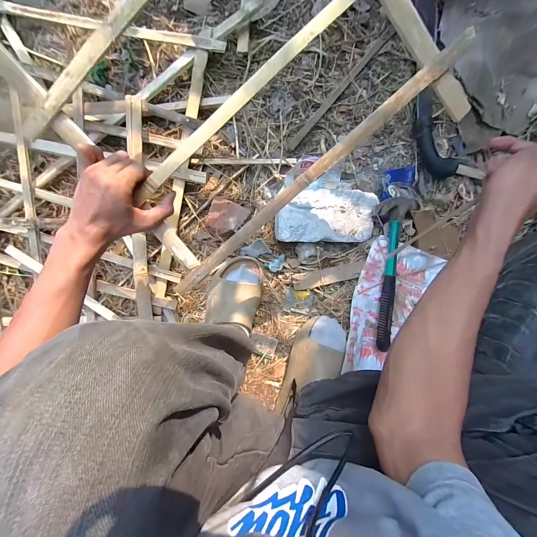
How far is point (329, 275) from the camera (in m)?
0.55
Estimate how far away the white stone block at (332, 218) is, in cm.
51.8
